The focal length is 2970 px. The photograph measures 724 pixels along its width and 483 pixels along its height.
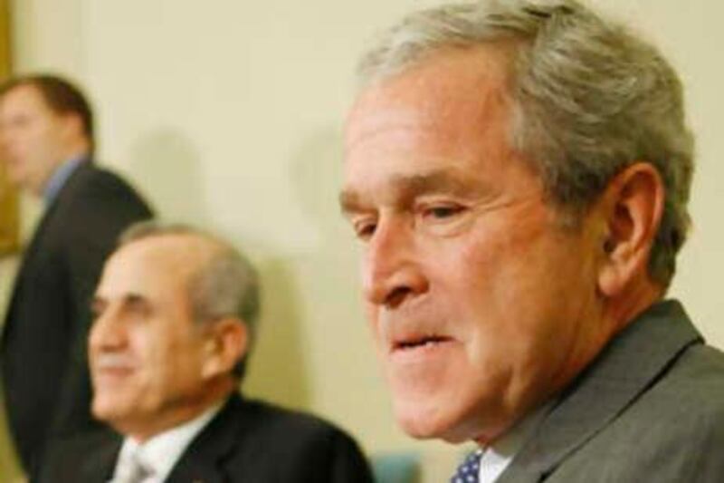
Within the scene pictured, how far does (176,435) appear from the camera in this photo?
5.27m

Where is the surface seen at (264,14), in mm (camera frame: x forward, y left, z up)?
(7242, 237, 551)

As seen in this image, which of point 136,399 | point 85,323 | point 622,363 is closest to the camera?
point 622,363

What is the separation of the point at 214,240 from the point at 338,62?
4.50ft

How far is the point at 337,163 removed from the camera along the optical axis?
700cm

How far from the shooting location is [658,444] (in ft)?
6.53

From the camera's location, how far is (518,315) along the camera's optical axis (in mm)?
2189

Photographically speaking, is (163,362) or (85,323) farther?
(85,323)

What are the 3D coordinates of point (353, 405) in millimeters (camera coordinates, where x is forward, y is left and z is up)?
(7070, 20, -389)

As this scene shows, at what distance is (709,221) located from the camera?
5.36 metres

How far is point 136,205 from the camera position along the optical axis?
277 inches

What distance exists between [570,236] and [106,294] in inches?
134

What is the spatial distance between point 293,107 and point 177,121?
24.5 inches

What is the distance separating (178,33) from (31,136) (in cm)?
46

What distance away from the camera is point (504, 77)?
7.31ft

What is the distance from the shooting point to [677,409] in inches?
80.2

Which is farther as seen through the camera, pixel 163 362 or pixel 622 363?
pixel 163 362

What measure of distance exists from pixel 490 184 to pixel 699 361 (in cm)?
20

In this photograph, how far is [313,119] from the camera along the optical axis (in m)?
7.09

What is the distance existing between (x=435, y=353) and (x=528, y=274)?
9cm

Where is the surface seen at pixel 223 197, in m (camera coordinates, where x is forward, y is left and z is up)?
(7.55, 0.35, 0.11)

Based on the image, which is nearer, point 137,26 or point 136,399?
point 136,399

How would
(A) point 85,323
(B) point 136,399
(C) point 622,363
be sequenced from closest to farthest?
(C) point 622,363, (B) point 136,399, (A) point 85,323
